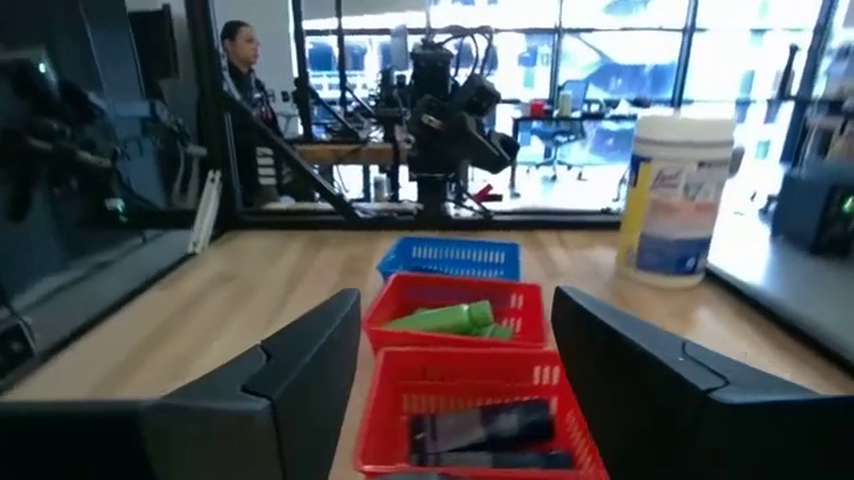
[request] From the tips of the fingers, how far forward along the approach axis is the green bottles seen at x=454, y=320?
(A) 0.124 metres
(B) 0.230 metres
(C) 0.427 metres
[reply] B
